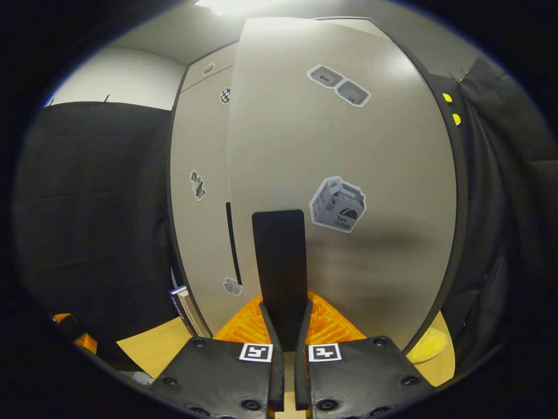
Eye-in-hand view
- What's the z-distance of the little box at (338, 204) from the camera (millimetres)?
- Around 150 mm.
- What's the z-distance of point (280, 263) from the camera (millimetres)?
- Around 128 mm.
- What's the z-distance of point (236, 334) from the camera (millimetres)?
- Around 85 mm.
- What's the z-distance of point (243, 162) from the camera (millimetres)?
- Around 178 mm.
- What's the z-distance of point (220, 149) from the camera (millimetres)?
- Around 187 mm.
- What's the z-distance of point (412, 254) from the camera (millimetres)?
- Around 132 mm.
